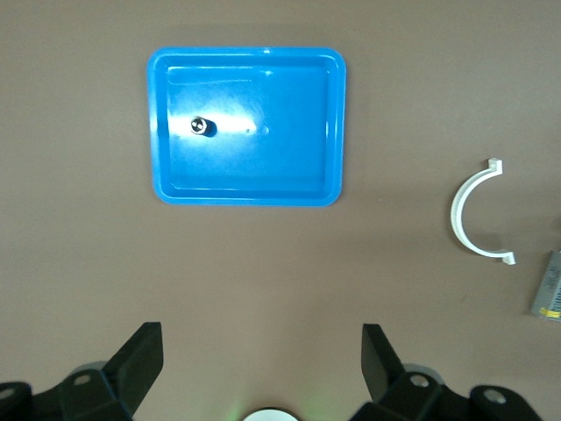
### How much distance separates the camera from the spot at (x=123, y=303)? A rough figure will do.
About 68 cm

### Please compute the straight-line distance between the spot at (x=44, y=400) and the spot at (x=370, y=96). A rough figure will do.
About 60 cm

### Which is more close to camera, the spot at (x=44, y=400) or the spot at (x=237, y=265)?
The spot at (x=44, y=400)

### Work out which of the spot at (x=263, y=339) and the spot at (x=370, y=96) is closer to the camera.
The spot at (x=370, y=96)

